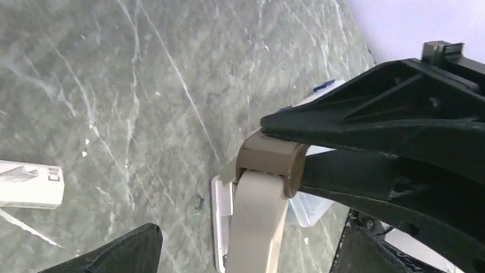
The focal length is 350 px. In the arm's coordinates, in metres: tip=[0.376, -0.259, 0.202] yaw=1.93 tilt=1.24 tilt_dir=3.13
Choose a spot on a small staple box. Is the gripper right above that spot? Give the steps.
Small staple box: pixel (2, 183)
Spot straight below the gripper: (87, 241)
Gap right in the picture: about -0.064 m
Gap up in the picture: about 0.034 m
Picture right, in the arm's axes = (cos(yaw), sin(yaw)) = (cos(1.93), sin(1.93)) = (-0.352, 0.936)
Picture up, in the arm's axes = (-sin(yaw), cos(yaw)) = (-0.936, -0.352)
Move = gap right * picture right + gap up * picture up = -0.064 * (-0.352, 0.936) + 0.034 * (-0.936, -0.352) = (-0.009, -0.072) m
Goal = tip + move = (0.376, -0.259) + (-0.009, -0.072) = (0.367, -0.331) m
Length of the move = sqrt((-0.009)^2 + (-0.072)^2) = 0.073 m
Lined up (within 0.02 m)? 0.073 >= 0.02, so no
